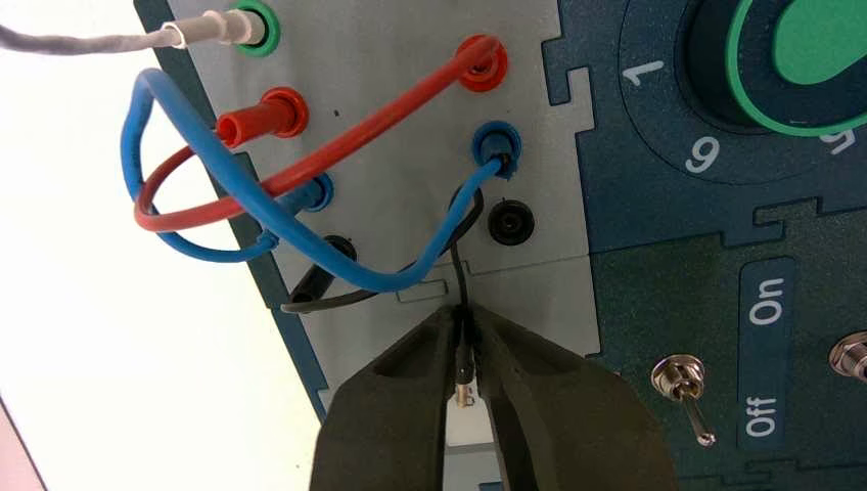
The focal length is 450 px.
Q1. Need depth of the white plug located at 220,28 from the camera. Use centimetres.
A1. The depth is 9.8 cm.

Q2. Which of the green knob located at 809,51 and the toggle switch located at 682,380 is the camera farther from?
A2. The toggle switch is the more distant one.

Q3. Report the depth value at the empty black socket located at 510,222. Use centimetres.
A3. 13.1 cm from the camera.

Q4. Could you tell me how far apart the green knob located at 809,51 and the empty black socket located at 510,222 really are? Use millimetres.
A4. Straight line: 75 mm.

